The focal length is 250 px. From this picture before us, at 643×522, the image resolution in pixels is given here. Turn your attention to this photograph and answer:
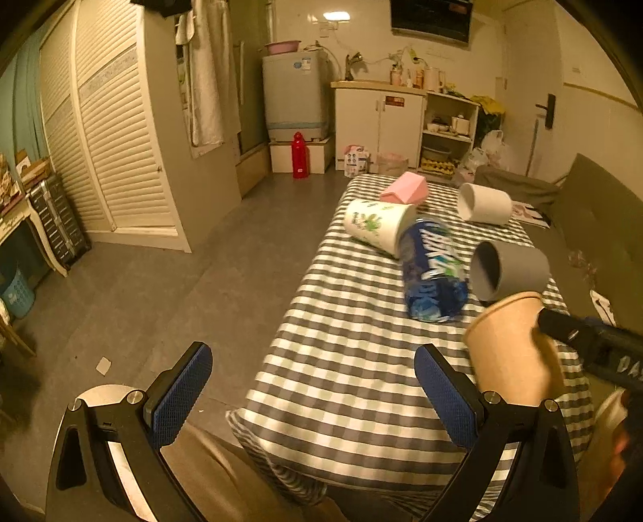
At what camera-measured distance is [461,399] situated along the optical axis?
65mm

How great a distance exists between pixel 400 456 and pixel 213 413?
656 millimetres

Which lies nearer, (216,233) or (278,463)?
(278,463)

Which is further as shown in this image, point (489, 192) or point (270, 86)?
point (270, 86)

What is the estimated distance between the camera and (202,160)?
112.0 cm

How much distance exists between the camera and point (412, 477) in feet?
0.401

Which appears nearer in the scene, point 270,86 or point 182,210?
point 182,210

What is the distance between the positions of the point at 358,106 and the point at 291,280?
1.530 meters

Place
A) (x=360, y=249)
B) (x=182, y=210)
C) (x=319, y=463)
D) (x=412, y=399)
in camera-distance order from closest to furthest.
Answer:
(x=319, y=463) → (x=412, y=399) → (x=360, y=249) → (x=182, y=210)

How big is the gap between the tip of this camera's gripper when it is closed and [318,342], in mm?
94

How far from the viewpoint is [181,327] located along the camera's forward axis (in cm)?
84.0

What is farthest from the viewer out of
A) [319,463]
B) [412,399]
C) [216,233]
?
[216,233]

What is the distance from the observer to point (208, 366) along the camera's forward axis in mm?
100

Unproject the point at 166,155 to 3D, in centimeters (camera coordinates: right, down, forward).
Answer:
(-64.7, -52.8, 86.6)

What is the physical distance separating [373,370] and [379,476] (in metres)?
0.092

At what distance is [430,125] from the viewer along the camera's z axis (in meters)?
1.636

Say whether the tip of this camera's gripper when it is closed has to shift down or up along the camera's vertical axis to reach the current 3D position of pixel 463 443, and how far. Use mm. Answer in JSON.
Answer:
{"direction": "down", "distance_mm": 22}

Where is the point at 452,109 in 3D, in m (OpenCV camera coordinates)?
(1.212, -1.428, 1.525)

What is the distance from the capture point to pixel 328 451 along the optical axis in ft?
0.476

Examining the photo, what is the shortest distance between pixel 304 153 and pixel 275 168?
325 mm

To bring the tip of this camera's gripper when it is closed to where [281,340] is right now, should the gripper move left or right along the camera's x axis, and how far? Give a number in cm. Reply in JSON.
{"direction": "left", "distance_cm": 2.9}

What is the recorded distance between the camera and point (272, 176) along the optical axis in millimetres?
1949

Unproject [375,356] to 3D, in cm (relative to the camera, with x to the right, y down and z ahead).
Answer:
(5.6, 7.2, 20.5)

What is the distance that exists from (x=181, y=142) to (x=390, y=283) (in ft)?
3.795

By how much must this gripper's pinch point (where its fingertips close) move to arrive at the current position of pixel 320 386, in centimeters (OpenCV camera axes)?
(0.7, 5.6, 5.7)

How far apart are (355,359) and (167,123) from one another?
1.169 meters

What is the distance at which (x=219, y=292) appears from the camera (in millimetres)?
974
